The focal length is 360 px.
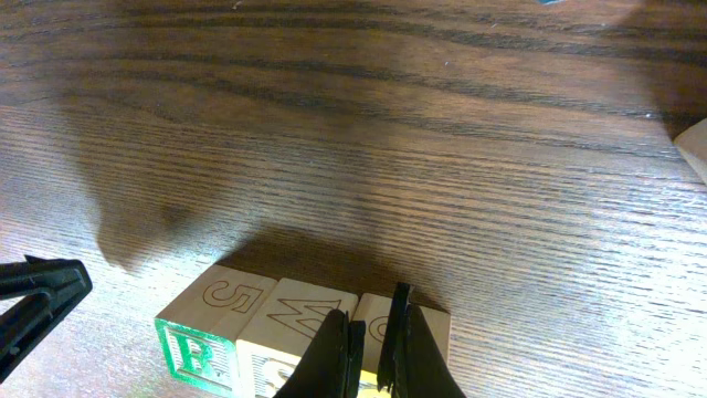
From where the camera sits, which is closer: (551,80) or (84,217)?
(551,80)

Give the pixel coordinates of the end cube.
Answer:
(430,322)

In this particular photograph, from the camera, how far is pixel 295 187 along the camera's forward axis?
0.375 ft

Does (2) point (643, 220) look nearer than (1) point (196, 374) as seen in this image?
Yes

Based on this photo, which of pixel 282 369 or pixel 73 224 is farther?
pixel 73 224

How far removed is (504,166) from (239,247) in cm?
9.4

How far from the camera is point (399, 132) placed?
9.7 cm

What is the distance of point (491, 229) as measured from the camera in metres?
0.101

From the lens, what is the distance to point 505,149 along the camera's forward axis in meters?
0.091

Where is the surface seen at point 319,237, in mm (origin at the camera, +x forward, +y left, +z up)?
(120, 10, -13)

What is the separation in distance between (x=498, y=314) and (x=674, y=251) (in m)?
0.048

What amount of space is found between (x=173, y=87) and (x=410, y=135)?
76 millimetres

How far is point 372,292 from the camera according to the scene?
123 millimetres

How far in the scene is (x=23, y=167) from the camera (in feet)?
0.493

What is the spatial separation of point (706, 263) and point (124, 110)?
0.176m

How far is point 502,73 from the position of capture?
8.5 cm

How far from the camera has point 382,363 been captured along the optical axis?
0.313 ft

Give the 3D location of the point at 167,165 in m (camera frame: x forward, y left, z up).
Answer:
(0.126, 0.065, 0.012)
